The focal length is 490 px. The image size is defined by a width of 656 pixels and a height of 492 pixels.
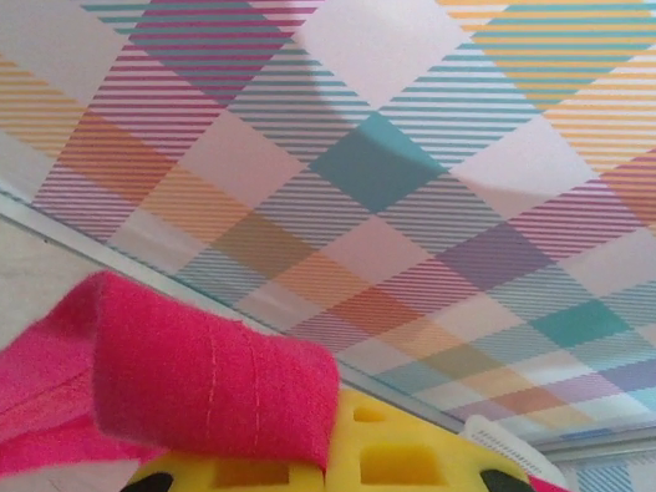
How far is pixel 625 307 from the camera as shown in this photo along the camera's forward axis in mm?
552

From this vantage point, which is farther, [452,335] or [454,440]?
[452,335]

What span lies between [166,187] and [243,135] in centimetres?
11.4

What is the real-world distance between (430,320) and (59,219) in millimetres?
453

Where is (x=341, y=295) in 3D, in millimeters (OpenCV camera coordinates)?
(17, 60, 598)

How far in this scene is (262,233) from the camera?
520mm

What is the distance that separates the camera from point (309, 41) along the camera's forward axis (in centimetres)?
34.0

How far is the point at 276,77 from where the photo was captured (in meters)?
0.366

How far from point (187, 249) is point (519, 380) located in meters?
0.516

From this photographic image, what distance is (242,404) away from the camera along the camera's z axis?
0.066 meters

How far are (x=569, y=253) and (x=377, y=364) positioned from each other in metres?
0.342

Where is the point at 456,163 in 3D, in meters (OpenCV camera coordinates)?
(0.109, -0.070, 0.414)

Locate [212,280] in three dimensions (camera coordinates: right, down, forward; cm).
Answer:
(-14.3, 4.3, 60.3)

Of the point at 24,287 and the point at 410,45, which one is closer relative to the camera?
the point at 410,45

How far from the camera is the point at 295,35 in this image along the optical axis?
338mm

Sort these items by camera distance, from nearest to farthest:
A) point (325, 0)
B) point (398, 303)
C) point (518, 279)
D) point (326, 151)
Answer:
1. point (325, 0)
2. point (326, 151)
3. point (518, 279)
4. point (398, 303)

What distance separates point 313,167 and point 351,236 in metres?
0.099

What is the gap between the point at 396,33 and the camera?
0.328 meters

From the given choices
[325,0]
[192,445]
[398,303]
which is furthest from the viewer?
[398,303]

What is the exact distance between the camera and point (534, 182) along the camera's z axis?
0.422m

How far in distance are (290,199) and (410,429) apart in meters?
0.409

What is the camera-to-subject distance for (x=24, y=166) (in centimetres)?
47.4
